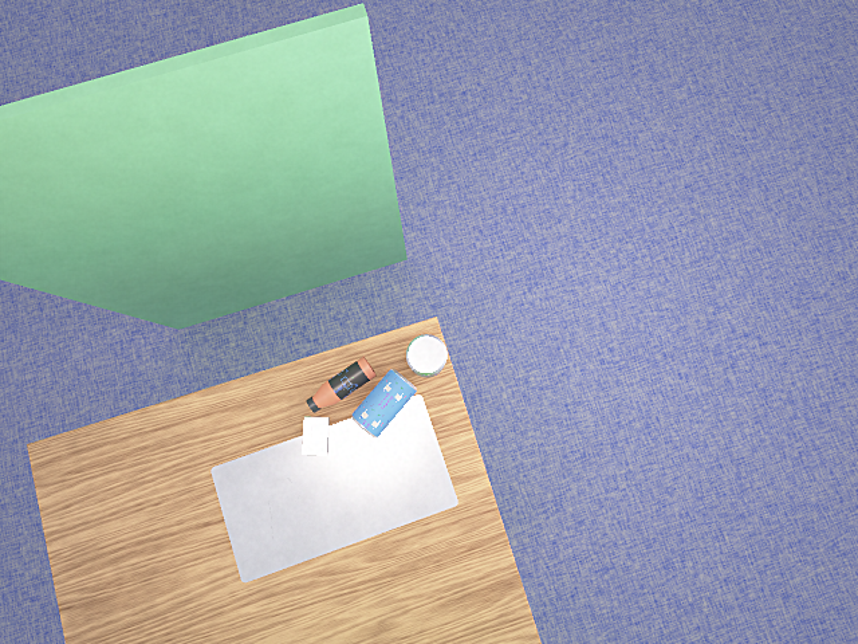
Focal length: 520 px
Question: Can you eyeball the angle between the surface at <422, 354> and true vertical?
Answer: 90 deg

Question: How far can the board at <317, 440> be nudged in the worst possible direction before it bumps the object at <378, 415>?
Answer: 5 centimetres

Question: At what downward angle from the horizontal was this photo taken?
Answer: 82 deg

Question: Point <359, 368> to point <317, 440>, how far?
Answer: 16 centimetres

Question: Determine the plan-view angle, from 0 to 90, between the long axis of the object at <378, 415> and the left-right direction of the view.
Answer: 50 deg

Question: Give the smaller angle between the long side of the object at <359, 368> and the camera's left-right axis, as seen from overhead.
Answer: 35 deg

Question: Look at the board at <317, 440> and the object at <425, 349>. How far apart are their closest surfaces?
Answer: 18 centimetres

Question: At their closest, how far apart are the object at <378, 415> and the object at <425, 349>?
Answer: 2 centimetres

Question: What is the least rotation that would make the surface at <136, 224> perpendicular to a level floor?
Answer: 0 deg

